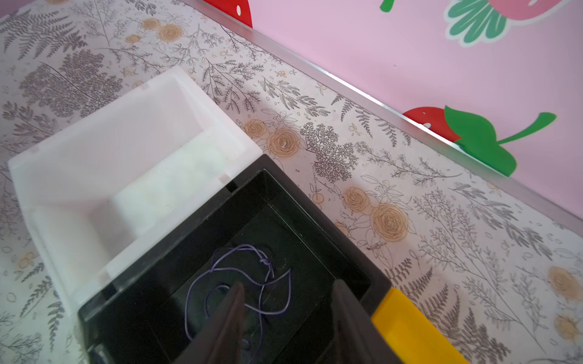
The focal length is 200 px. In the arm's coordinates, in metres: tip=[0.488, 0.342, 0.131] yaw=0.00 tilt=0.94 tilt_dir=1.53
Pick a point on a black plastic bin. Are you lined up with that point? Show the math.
Black plastic bin: pixel (262, 213)
Spot straight below the gripper: (281, 293)
Error right in the image ≈ -0.023 m
Error up in the image ≈ 0.069 m
Image right, in the arm's axes = (cos(yaw), sin(yaw)) = (cos(0.00), sin(0.00)) = (1.000, 0.000)
Image up, in the arm's axes = (-sin(yaw), cos(yaw)) = (0.000, 1.000)
Move = error right · image right + error up · image up = -0.023 · (1.000, 0.000) + 0.069 · (0.000, 1.000) = (-0.023, 0.069) m
New position = tip + move = (0.488, 0.342) + (-0.023, 0.069) = (0.465, 0.411) m
Distance to move = √((-0.023)² + 0.069²) = 0.073 m
Lined up (within 0.02 m)? 0.073 ≥ 0.02, so no
